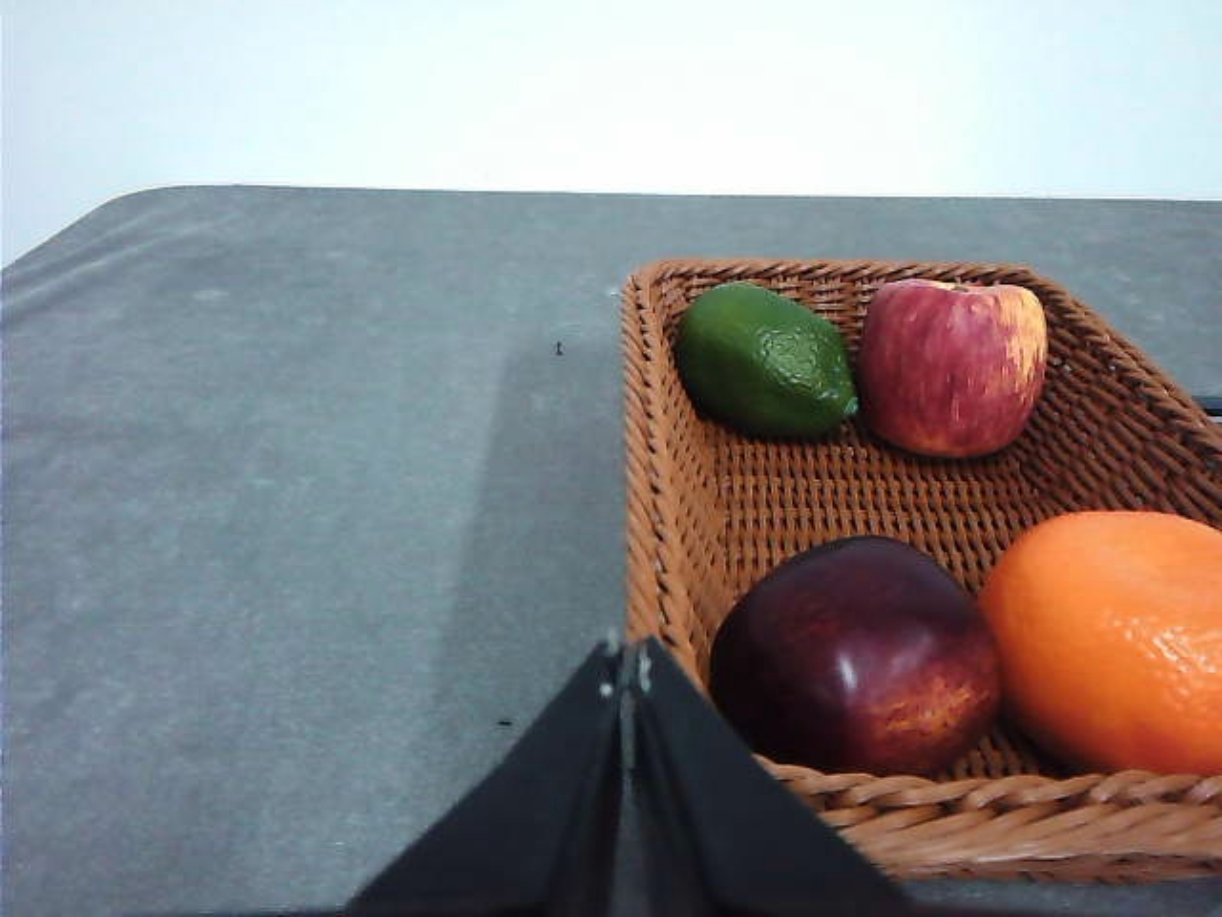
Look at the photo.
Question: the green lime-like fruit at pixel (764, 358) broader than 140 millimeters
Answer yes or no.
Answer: No

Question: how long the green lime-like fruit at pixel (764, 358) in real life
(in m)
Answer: About 0.082 meters

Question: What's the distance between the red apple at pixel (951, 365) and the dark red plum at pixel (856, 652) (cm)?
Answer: About 16.6 centimeters

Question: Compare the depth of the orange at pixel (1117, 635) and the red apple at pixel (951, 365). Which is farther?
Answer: The red apple

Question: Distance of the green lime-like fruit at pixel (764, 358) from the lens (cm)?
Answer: About 34.7 centimeters

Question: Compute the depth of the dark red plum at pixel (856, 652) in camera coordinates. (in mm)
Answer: About 196 millimeters

